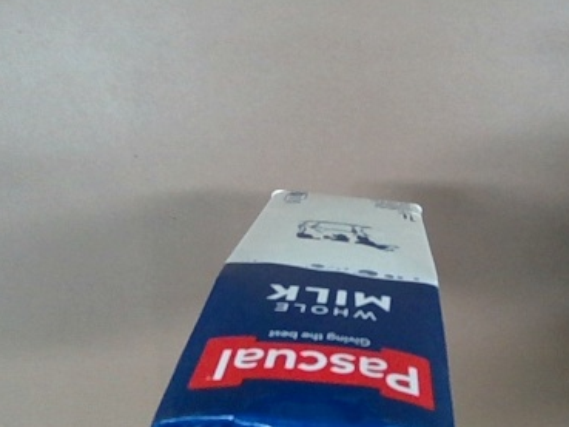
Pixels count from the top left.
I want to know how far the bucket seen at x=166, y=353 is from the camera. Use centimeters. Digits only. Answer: Not visible
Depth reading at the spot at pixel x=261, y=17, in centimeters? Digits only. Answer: 43.1
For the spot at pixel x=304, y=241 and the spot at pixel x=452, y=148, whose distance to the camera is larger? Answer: spot at pixel x=452, y=148
